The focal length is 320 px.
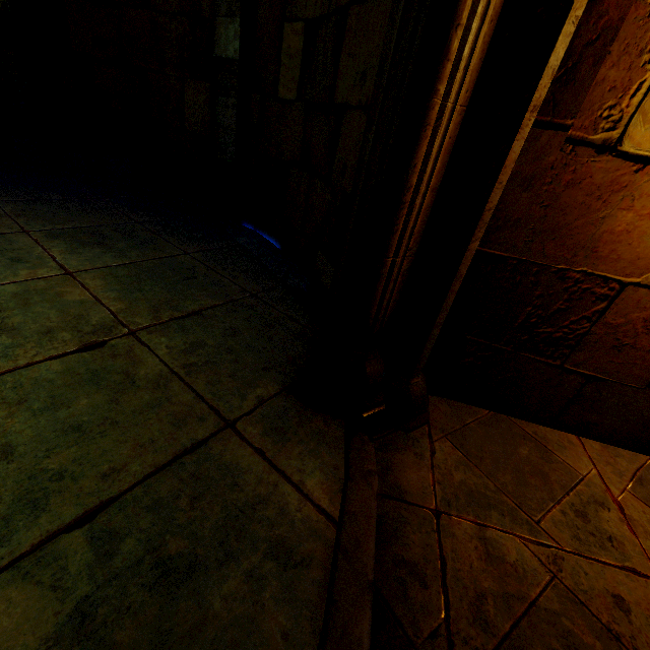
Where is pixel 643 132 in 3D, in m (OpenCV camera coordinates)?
(1.49, -0.90, 1.52)

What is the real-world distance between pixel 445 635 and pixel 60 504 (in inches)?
64.9

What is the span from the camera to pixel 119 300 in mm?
2664

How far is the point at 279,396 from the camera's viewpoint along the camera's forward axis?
210cm

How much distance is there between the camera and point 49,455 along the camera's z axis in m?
1.51

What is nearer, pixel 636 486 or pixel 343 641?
pixel 343 641

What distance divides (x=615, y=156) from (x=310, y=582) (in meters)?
2.38

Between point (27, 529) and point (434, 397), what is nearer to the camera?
point (27, 529)

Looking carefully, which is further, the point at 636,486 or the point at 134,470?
the point at 636,486

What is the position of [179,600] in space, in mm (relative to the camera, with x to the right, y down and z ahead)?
(-524, 992, 1169)

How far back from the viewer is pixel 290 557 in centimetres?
135

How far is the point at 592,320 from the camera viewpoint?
199 centimetres

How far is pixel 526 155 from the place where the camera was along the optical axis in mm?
1673

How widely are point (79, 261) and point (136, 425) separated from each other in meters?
2.19

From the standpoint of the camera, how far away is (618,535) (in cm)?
179

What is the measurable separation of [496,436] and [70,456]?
2.50 m

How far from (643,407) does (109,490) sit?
3202 mm

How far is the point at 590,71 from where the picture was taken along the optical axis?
4.80 feet

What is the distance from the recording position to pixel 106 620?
1.09 metres

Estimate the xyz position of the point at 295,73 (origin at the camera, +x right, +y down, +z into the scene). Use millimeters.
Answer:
(-305, -2559, 3309)

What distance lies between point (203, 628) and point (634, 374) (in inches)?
106

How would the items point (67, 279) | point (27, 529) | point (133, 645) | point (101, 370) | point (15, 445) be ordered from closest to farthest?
point (133, 645), point (27, 529), point (15, 445), point (101, 370), point (67, 279)

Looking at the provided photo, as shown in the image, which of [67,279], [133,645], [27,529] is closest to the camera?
[133,645]
